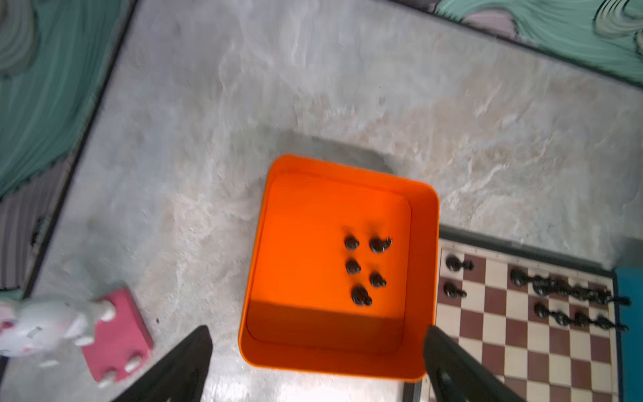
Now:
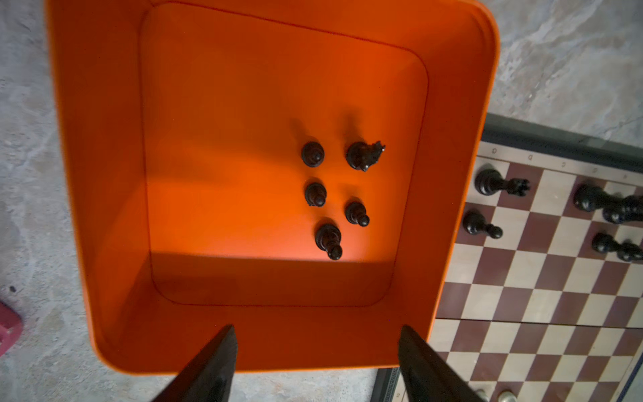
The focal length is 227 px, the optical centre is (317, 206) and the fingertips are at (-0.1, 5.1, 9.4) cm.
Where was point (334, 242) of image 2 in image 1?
[365, 295]
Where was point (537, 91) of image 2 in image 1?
[472, 214]
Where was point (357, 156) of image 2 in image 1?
[376, 245]
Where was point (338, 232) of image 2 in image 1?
[366, 292]
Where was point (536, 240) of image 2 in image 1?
[495, 306]
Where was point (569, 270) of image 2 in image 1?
[526, 332]
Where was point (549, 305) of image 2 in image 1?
[521, 361]
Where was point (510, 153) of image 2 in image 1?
[463, 248]
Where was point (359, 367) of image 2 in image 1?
[391, 379]
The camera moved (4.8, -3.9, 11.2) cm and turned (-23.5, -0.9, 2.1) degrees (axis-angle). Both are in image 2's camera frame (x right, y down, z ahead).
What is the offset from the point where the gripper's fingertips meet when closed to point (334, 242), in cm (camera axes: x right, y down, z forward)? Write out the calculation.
In image 1: (365, 295)
Lens distortion: small, but non-square pixels can throw off triangulation
Depth ≈ 15.3 cm
Right of the camera ≈ 1.2 cm
Down from the camera ≈ 2.2 cm
Offset = (right, down, depth) - fingertips = (1.2, 2.2, 15.3) - (-0.1, 5.1, 9.4) = (1.3, -2.9, 5.9) cm
Between the fingers? no
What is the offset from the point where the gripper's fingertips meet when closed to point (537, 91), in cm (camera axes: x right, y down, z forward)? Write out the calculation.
In image 1: (472, 214)
Lens distortion: small
Corrected for the turn = (472, 214) rotated by (23.5, 0.9, -2.1) degrees = (488, 110)
Shift in x = 488 - 537 = -49 px
Pixels from centre = 488 - 317 = 171 px
Depth = (focal length * move right - pixels from centre * move ahead) / shift = (227 * 4.8 - 171 * 11.2) / (-49) = (1089.6 - 1915.2) / (-49) = -825.6 / (-49) = 16.8 cm
Right of the camera ≈ 16.4 cm
Down from the camera ≈ -8.1 cm
Offset = (right, down, depth) - fingertips = (16.4, -8.1, 16.8) - (-0.1, 5.1, 9.4) = (16.5, -13.2, 7.4) cm
Between the fingers? no
